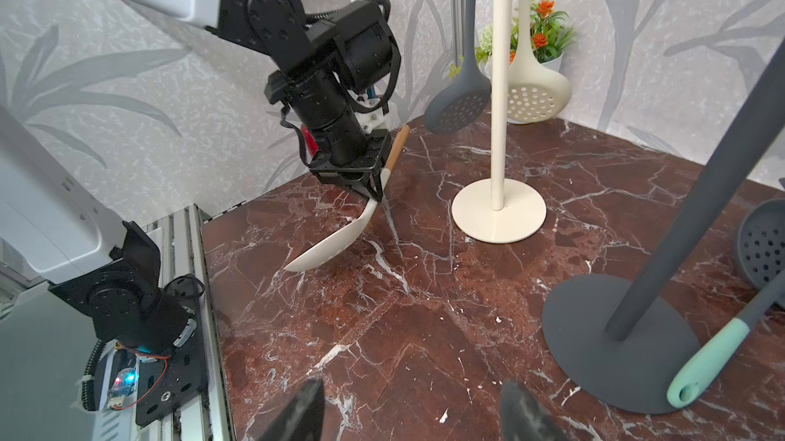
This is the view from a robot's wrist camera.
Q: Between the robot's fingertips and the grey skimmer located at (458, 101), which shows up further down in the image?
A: the robot's fingertips
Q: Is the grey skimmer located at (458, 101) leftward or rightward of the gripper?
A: right
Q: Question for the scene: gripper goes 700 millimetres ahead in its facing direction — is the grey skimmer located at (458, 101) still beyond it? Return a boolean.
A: false
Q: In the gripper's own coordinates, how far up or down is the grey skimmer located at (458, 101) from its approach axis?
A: 50 millimetres up
